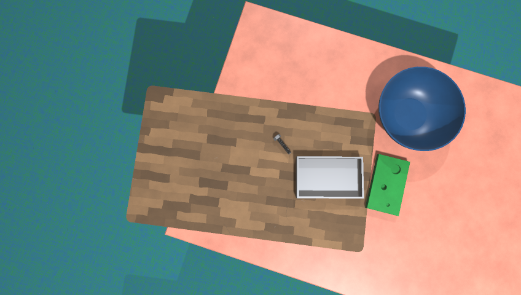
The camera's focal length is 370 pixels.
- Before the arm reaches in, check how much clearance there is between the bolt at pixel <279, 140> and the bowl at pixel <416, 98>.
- 20.3cm
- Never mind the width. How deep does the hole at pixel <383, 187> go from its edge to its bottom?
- 0.8cm
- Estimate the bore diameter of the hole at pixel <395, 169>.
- 2.2cm
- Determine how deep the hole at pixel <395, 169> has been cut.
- 0.5cm
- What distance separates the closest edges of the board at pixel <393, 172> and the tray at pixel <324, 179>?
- 1.4cm
